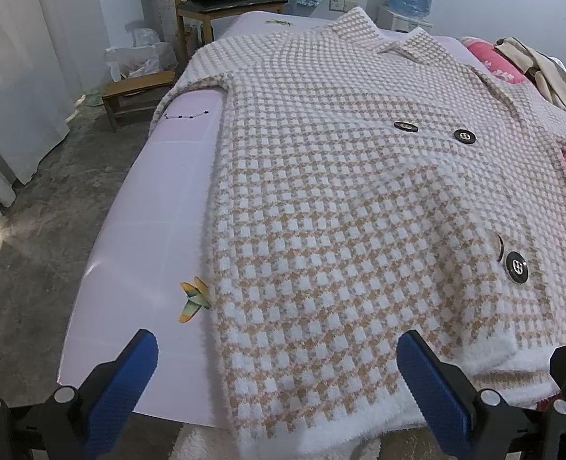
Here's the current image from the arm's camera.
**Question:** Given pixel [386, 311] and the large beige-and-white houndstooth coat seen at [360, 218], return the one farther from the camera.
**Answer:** the large beige-and-white houndstooth coat seen at [360, 218]

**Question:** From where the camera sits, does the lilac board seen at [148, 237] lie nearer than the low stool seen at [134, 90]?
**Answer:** yes

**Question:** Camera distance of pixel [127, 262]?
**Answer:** 19.2 centimeters

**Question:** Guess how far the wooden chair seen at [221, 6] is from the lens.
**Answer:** 86.9 centimeters

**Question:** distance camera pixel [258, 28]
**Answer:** 46.6 centimeters

